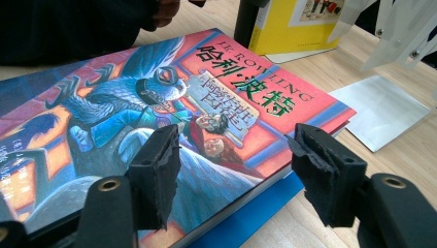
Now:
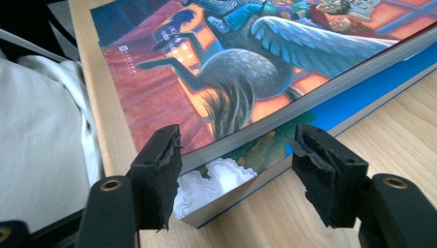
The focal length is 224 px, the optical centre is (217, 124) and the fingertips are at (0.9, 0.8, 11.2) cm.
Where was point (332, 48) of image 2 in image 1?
[199, 182]
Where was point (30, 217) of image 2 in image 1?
out of view
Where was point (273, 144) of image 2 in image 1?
out of view
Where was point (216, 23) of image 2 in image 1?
[79, 136]
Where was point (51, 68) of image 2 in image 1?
out of view
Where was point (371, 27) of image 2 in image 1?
[241, 156]
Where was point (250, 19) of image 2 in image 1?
[122, 131]
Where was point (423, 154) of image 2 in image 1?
out of view
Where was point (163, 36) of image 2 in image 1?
[0, 155]
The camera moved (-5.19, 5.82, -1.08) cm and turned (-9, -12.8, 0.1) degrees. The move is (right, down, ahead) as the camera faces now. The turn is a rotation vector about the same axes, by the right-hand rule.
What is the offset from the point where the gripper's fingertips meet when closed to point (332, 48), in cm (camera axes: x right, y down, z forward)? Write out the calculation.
In image 1: (199, 182)
Lens distortion: small
Without the rotation = (199, 182) rotated by (9, 12.8, -0.1) degrees = (249, 146)
Disparity in y = 146 - 48 = 98 px
Pixels from centre = 146 - 124 = 22 px
Depth = (focal length * move down - pixels from centre * move ahead) / disparity = (224 * 5.82 - 22 * (-1.08)) / 98 = (1303.68 - (-23.76)) / 98 = 1327.44 / 98 = 13.5 cm
Right of the camera = (x - centre x) * depth / focal length = (332 - 217) * 13.5 / 224 = 6.9 cm
Down from the camera = (y - centre y) * depth / focal length = (48 - 124) * 13.5 / 224 = -4.6 cm
From the fingertips = (right, down, depth) - fingertips = (6.9, -4.6, 13.5) - (0.9, 0.8, 11.2) = (6.0, -5.4, 2.3) cm
Between the fingers? no
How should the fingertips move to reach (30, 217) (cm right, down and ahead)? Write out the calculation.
In image 1: out of view, so can't triangulate
Depth by eye: about 14.7 cm
Right of the camera = (x - centre x) * depth / focal length = (30 - 217) * 14.7 / 224 = -12.3 cm
Down from the camera = (y - centre y) * depth / focal length = (217 - 124) * 14.7 / 224 = 6.1 cm
From the fingertips = (right, down, depth) - fingertips = (-12.3, 6.1, 14.7) - (0.9, 0.8, 11.2) = (-13.2, 5.3, 3.5) cm
Between the fingers? no
